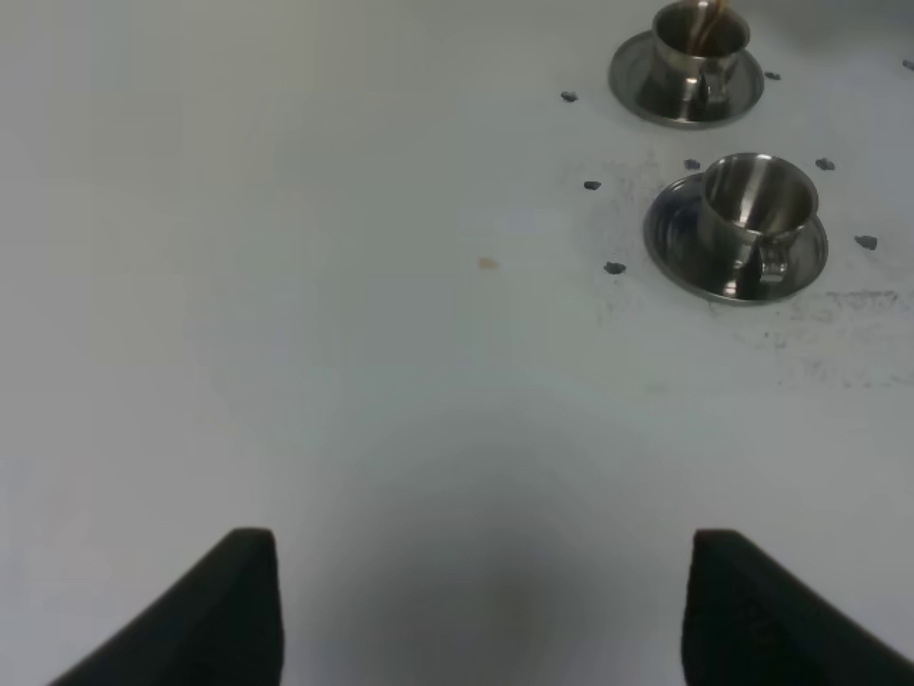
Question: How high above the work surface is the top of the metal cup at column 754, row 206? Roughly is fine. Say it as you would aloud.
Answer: four centimetres

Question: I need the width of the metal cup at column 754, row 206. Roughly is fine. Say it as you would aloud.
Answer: six centimetres

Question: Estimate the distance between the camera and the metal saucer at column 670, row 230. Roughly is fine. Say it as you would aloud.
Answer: forty-seven centimetres

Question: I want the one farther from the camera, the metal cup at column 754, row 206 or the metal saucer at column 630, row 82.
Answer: the metal saucer

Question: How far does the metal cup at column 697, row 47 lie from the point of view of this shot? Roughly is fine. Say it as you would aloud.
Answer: fifty-four centimetres

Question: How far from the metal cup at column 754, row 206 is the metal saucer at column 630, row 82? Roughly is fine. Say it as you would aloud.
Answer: thirteen centimetres

